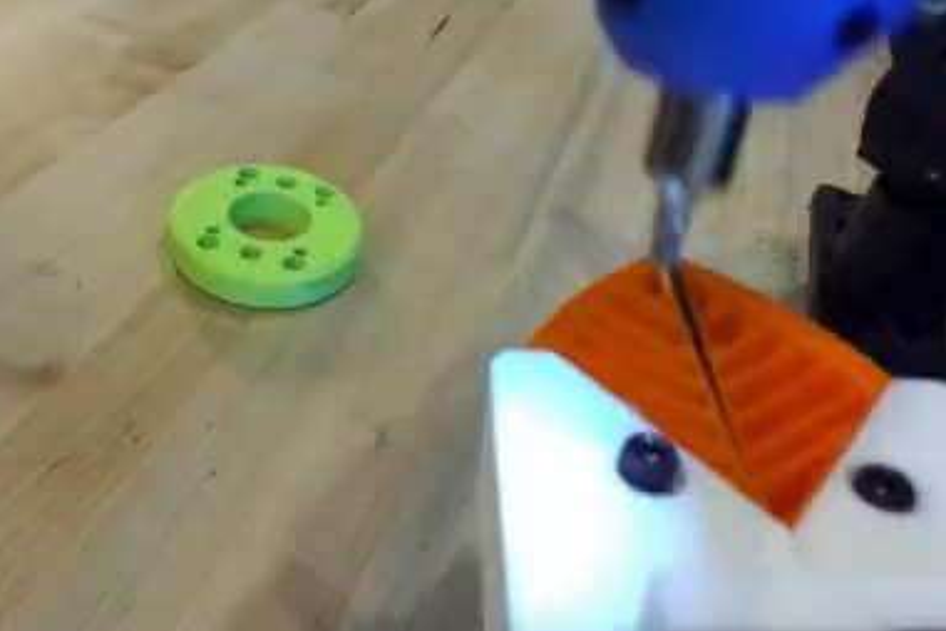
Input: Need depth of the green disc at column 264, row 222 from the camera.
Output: Roughly 43.4 cm
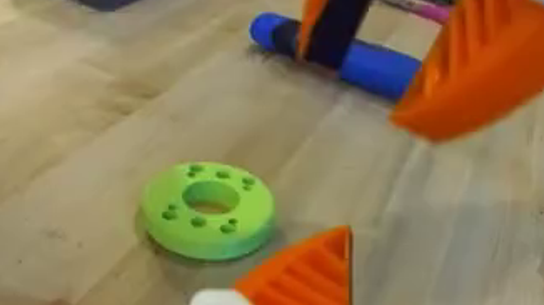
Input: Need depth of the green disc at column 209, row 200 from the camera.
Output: Roughly 43.2 cm
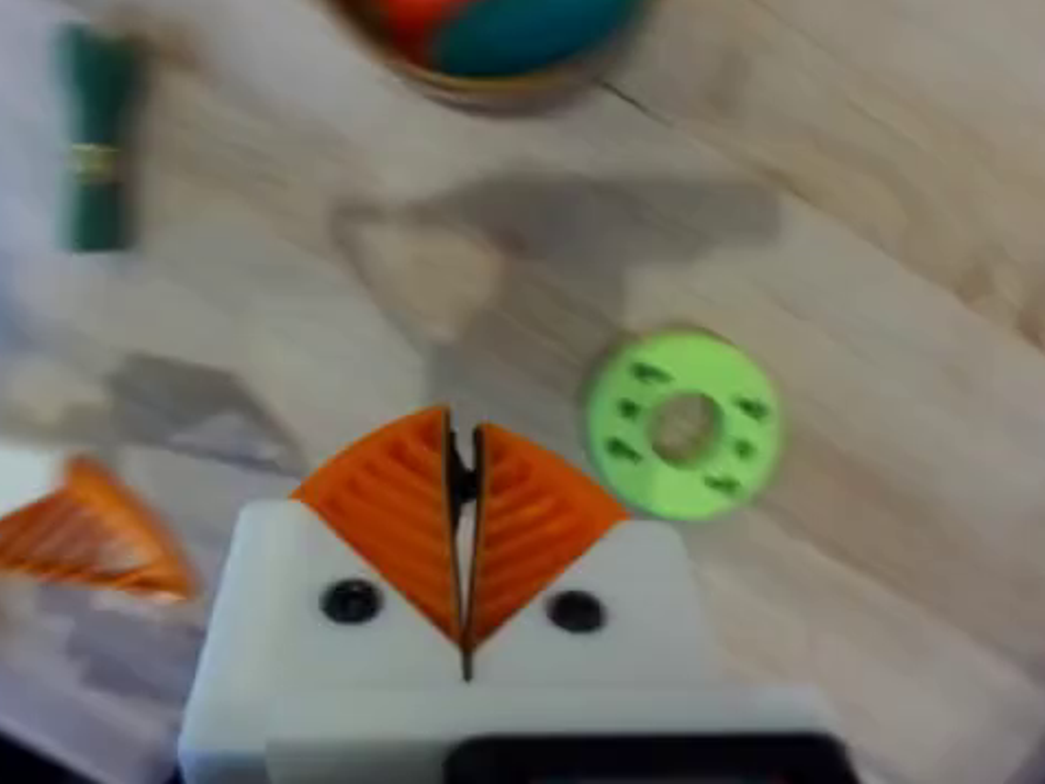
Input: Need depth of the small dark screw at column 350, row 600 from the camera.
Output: Roughly 13.6 cm
